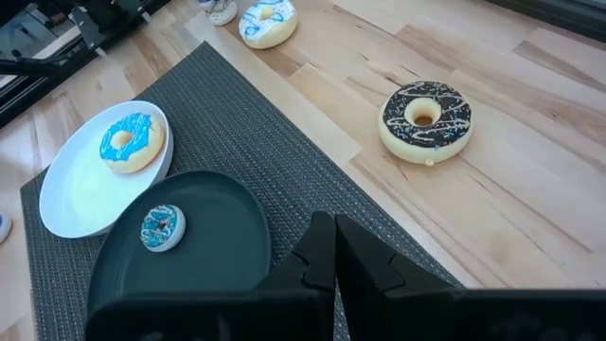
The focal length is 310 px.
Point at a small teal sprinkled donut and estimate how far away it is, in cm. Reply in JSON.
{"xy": [163, 227], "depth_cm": 31.7}
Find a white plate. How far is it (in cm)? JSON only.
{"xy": [87, 194], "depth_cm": 39.7}
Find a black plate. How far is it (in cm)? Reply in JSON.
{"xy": [218, 260], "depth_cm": 29.3}
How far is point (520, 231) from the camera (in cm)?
23.6
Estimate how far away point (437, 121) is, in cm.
26.8
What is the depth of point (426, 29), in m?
0.358
